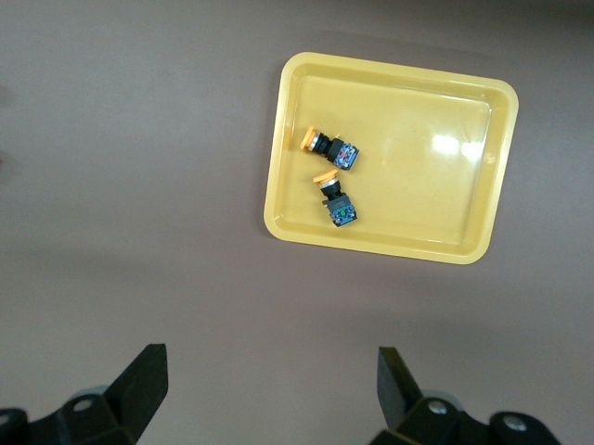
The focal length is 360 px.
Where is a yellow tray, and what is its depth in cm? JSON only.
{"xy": [436, 184], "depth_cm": 54.0}
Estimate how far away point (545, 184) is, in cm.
53.7
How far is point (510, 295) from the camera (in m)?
0.56
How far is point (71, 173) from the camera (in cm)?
54.5
